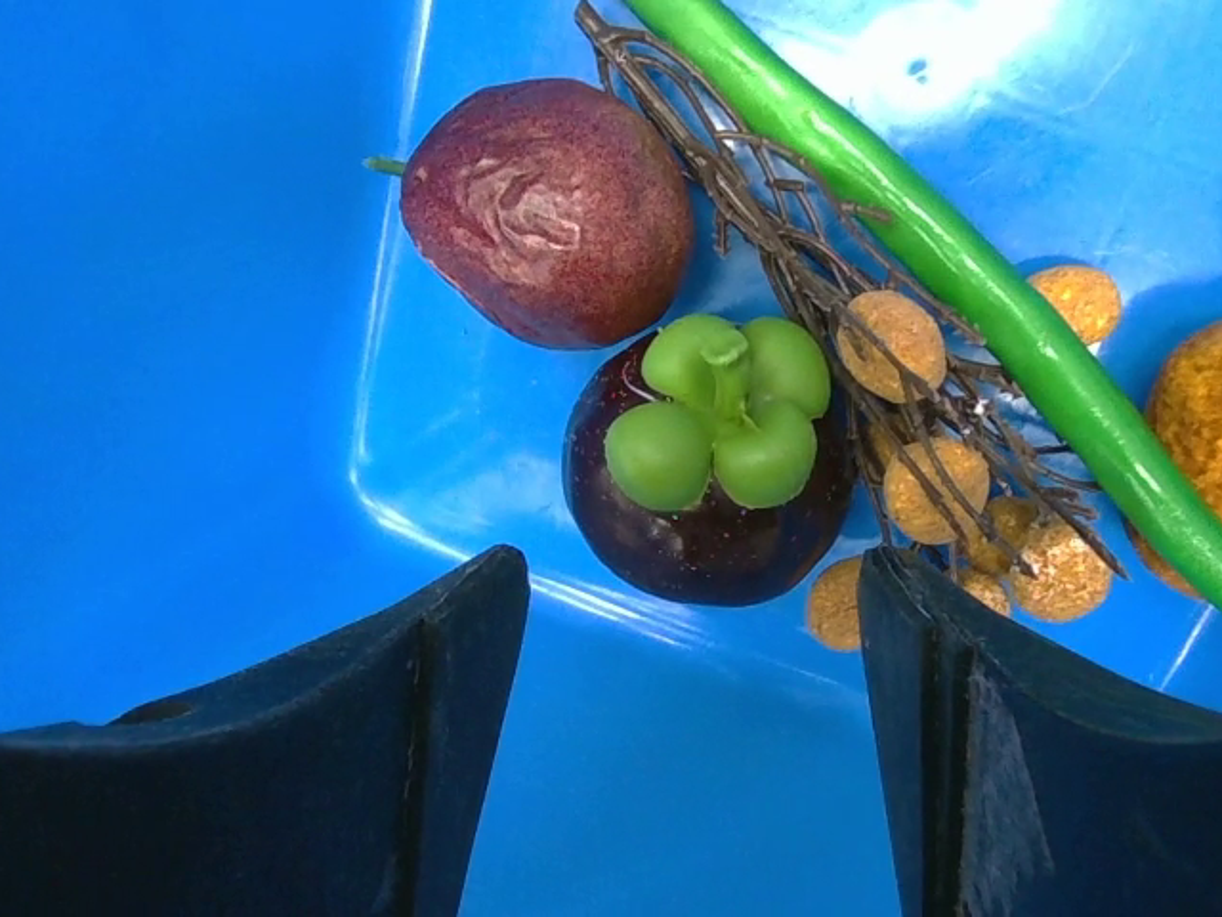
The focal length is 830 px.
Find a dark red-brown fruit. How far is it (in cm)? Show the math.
Position in the image: (547, 191)
Endpoints: (470, 299), (646, 123)
Size in pixels = √((646 - 470)² + (299 - 123)²) = 249 px
Physical size ≈ 5.0 cm
Distance from the camera = focal length · physical size / size in pixels = 830 · 5.0 / 249 = 16.7 cm
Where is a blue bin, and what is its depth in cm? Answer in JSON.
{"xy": [243, 428], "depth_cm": 19.9}
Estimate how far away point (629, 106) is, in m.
0.170
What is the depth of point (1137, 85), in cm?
18.0
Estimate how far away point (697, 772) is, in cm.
21.3
